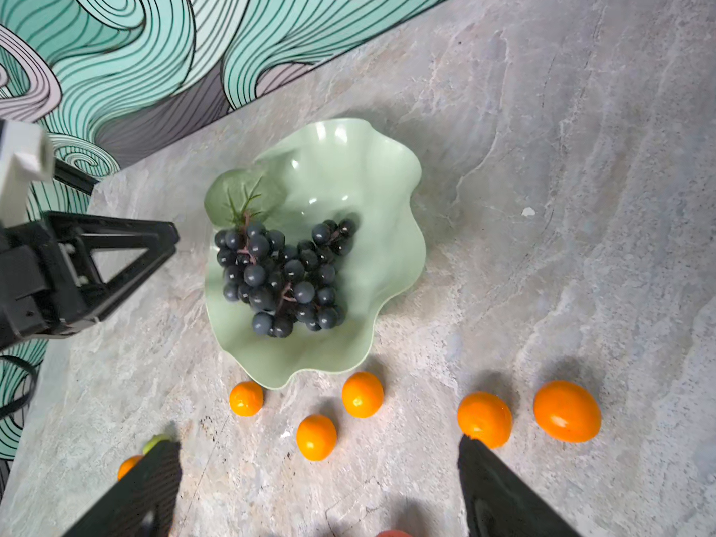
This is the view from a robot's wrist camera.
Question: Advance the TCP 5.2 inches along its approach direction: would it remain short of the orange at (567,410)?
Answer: No

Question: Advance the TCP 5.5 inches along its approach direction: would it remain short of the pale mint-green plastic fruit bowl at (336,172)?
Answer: Yes

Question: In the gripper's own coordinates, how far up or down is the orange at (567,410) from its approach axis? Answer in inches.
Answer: Down: 2.7 inches

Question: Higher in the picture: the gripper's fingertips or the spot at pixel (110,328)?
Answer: The spot at pixel (110,328)

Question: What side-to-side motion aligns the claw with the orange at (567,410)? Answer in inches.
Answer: Right: 5.7 inches

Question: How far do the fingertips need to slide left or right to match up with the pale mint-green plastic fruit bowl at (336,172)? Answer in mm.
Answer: Right: 25 millimetres

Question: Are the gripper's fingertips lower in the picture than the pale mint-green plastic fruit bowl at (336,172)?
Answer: Yes

